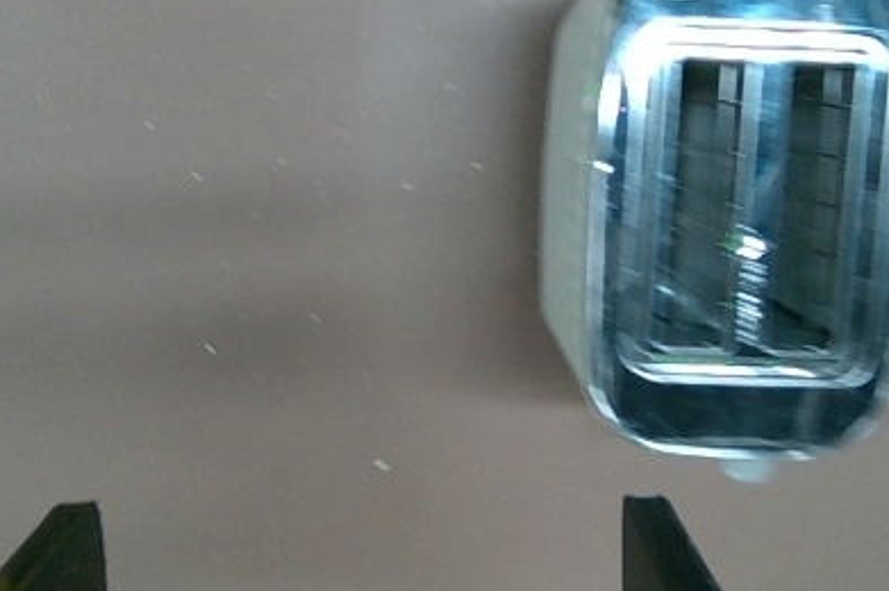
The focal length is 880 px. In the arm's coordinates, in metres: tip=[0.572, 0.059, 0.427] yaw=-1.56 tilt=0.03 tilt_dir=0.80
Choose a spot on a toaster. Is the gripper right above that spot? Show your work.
Toaster: at (746, 226)
Spot straight below the gripper: (412, 221)
Error right in the image ≈ 0.160 m
Error up in the image ≈ 0.019 m
Image right, in the arm's axes = (cos(yaw), sin(yaw)) = (cos(-1.56), sin(-1.56)) = (0.011, -1.000)
Image up, in the arm's axes = (-sin(yaw), cos(yaw)) = (1.000, 0.011)
Move = error right × image right + error up × image up = 0.160 × (0.011, -1.000) + 0.019 × (1.000, 0.011) = (0.021, -0.160) m
Target = tip + move = (0.572, 0.059) + (0.021, -0.160) = (0.593, -0.101) m
Distance to move = √(0.021² + (-0.160)²) = 0.161 m
Lined up (within 0.02 m)? 0.161 ≥ 0.02, so no
